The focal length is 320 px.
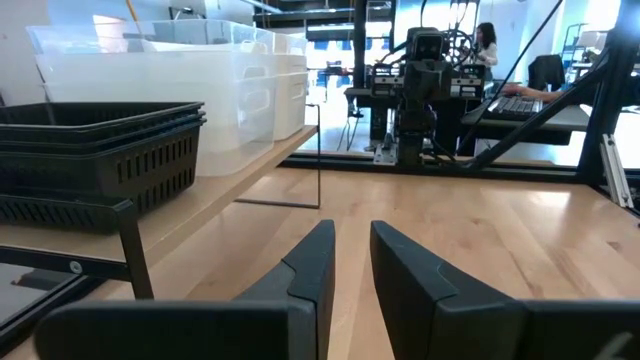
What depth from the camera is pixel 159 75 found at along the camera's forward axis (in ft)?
0.856

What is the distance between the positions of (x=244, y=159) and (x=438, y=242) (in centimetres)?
30.0

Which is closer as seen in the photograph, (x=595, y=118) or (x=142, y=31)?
(x=142, y=31)

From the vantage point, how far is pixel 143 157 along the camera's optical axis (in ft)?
0.616

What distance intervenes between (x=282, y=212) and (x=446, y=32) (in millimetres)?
426

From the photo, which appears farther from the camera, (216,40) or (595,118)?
(595,118)

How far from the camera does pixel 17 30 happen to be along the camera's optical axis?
10.201 ft

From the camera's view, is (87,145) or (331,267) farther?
(87,145)

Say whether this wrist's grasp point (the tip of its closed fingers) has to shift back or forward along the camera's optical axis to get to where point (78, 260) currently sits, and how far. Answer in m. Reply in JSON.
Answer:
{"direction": "forward", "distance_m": 0.062}

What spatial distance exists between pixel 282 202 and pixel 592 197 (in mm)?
566

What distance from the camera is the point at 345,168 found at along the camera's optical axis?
0.764m

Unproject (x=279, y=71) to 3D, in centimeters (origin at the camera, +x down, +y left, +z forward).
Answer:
(-13.0, 5.0, 37.7)

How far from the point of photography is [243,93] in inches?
11.45

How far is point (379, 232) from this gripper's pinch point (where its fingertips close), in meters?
0.016

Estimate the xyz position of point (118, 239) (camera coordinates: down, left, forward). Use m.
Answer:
(0.032, 0.116, 0.182)

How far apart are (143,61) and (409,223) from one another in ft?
1.358

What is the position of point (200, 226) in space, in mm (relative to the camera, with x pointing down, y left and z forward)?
(30, 84, 223)

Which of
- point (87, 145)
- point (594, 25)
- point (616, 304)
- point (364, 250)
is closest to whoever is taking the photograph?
point (616, 304)

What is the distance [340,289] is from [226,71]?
0.840 feet

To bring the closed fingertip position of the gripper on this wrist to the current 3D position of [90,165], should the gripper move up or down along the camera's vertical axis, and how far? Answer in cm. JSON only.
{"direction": "up", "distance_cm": 2.8}

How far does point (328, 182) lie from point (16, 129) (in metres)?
0.560

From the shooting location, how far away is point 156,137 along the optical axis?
0.643 feet

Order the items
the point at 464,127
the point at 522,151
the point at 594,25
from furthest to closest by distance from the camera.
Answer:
the point at 594,25 → the point at 464,127 → the point at 522,151

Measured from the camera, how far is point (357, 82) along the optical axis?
1.252 meters

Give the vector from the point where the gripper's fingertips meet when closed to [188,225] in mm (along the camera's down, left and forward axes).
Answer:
(9, 98, 101)

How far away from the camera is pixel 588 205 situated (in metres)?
0.554

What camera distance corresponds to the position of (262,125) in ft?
1.133
